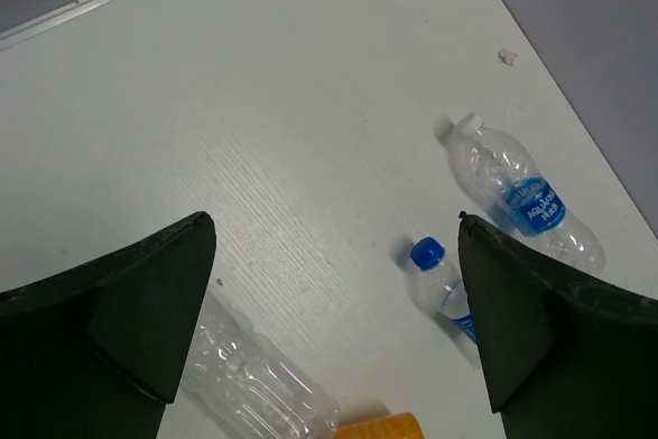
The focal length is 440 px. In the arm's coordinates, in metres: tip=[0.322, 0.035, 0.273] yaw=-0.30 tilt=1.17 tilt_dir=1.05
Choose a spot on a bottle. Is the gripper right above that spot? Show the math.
Bottle: pixel (494, 168)
Going straight down, the gripper lands at: (207, 256)
Offset right in the image ≈ 0.311 m
Offset up in the image ≈ 0.106 m
Image right, in the arm's axes = (cos(yaw), sin(yaw)) = (cos(-0.30), sin(-0.30)) = (0.955, -0.296)
Image up, in the arm's axes = (-sin(yaw), cos(yaw)) = (0.296, 0.955)
Move = offset right × image right + offset up × image up = 0.311 × (0.955, -0.296) + 0.106 × (0.296, 0.955) = (0.328, 0.009) m
Goal = tip + move = (0.322, 0.035) + (0.328, 0.009) = (0.650, 0.044) m
Distance to move = √(0.328² + 0.009²) = 0.328 m
Lined up (within 0.02 m)? 0.328 ≥ 0.02, so no
